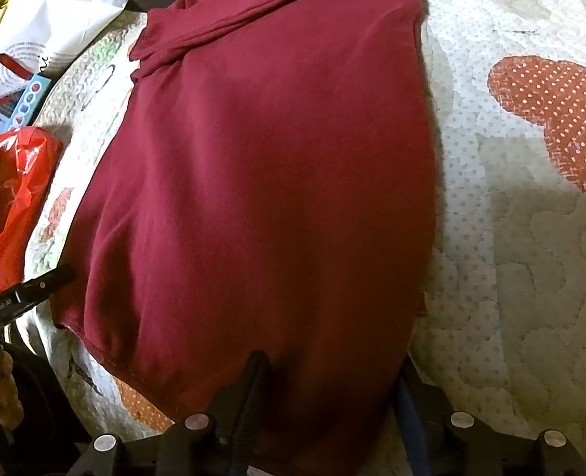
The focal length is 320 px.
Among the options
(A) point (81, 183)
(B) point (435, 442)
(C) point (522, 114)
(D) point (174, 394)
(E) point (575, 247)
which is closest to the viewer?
(B) point (435, 442)

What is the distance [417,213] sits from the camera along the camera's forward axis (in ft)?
0.430

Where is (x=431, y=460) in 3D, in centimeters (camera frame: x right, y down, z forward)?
(3.3, 5.4, 5.9)

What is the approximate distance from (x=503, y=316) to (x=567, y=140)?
9.4cm

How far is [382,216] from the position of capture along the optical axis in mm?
135

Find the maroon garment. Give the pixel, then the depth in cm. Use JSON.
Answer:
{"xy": [264, 181], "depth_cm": 16.4}

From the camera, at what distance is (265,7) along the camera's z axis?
0.784 feet

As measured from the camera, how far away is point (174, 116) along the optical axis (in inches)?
9.47

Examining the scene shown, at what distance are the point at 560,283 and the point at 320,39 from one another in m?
0.207

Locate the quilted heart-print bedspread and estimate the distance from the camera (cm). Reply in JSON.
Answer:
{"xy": [555, 274], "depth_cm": 9.5}

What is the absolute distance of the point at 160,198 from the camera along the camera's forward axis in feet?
0.640

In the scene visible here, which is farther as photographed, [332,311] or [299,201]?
[299,201]

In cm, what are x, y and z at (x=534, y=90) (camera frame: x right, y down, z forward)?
(12.4, -8.4, 12.1)

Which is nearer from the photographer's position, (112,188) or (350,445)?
(350,445)

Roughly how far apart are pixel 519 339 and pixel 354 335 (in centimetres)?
6.7

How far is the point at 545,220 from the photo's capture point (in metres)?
0.103

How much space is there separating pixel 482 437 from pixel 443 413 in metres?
0.015

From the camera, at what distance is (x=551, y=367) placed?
84mm

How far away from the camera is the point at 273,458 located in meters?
0.117
